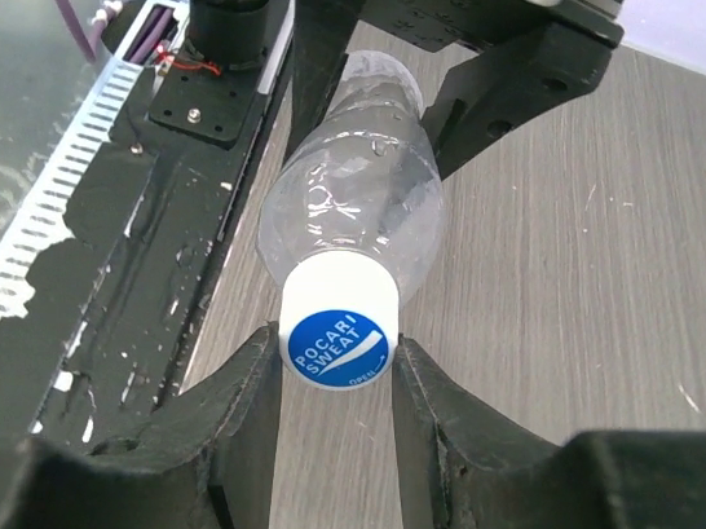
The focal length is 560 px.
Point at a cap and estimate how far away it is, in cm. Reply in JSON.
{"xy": [339, 298], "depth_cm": 13.4}
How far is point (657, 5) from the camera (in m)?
0.669
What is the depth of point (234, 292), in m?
0.385
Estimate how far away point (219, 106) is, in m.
0.448
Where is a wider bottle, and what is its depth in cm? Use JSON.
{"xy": [351, 224], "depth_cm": 15.9}
